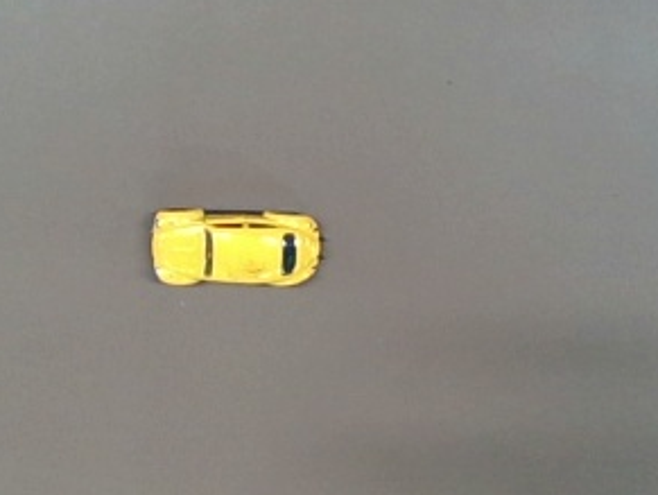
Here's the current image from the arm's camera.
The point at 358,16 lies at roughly 55.1 cm from the camera.
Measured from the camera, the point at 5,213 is 55.3 cm away.
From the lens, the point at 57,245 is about 56.0 cm away.
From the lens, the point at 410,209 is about 57.5 cm away.
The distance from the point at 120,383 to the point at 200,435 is 6.5 cm.
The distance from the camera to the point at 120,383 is 58.0 cm.
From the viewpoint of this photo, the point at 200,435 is 59.1 cm away.
